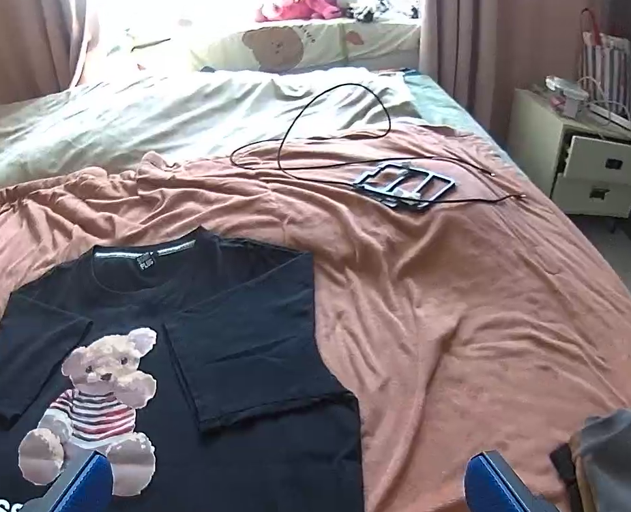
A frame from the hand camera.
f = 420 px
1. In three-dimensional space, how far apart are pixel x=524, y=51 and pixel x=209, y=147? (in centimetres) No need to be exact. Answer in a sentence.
The real-world distance between pixel x=524, y=51 and pixel x=209, y=147 is approximately 119 cm.
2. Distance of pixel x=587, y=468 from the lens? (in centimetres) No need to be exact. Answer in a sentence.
Looking through the camera, pixel x=587, y=468 is about 29 cm away.
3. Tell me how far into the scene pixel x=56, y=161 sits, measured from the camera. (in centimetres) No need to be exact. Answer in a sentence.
From the lens, pixel x=56, y=161 is about 90 cm away.
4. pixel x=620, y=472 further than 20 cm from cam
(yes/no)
yes
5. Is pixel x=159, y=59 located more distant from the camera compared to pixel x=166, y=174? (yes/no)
yes
